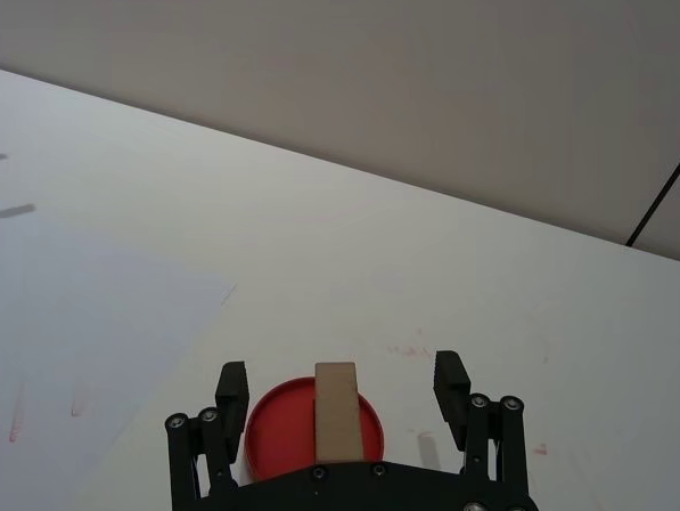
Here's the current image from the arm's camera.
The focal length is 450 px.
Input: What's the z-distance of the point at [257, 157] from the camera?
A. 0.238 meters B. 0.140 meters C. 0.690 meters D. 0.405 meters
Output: D. 0.405 meters
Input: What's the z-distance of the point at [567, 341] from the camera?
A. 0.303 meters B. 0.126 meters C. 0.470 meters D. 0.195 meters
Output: A. 0.303 meters
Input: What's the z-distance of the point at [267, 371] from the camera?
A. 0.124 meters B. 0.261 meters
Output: B. 0.261 meters
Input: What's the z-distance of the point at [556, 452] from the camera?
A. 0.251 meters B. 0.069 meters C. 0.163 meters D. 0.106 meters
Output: A. 0.251 meters
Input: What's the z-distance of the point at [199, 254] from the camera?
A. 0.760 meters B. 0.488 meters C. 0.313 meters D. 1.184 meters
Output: C. 0.313 meters
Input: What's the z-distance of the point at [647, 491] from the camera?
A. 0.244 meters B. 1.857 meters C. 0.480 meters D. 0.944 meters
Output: A. 0.244 meters
